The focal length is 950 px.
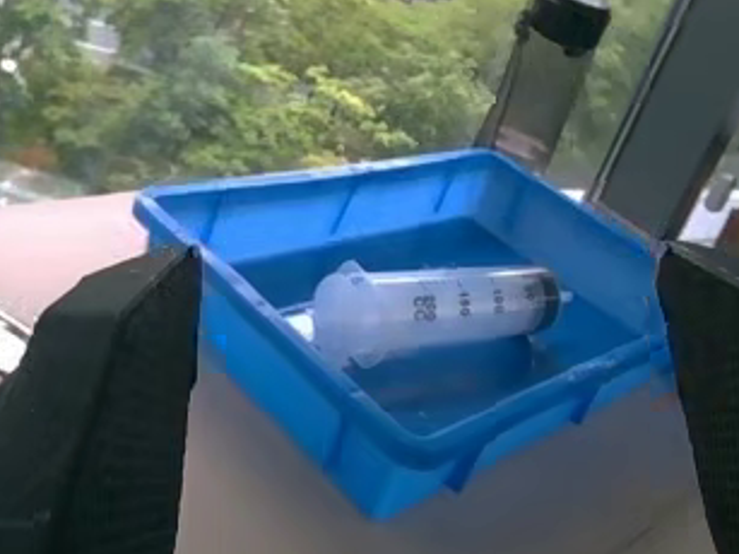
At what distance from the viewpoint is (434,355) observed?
0.579 meters

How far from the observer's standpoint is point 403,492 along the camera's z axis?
0.445 meters

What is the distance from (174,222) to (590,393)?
9.67 inches

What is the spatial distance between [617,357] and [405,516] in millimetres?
154

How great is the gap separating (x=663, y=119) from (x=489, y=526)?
2.716ft

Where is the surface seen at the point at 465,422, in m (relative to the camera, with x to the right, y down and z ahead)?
(0.043, 0.065, 0.429)

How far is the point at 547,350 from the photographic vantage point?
0.626 metres

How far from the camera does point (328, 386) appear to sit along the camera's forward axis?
17.09 inches

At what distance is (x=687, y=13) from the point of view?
3.706 feet

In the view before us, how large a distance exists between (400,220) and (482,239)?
0.250ft

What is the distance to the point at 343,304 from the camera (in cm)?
53.7

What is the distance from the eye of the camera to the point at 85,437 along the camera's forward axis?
0.066 m

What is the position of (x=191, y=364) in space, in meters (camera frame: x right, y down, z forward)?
(-0.018, 0.009, 0.097)

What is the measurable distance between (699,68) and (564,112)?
0.411 m

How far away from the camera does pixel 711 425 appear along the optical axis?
91 millimetres

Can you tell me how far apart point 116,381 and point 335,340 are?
46.3 cm

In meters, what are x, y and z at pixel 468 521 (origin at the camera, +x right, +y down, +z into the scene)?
(0.047, 0.118, 0.464)

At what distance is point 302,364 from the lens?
44.3cm
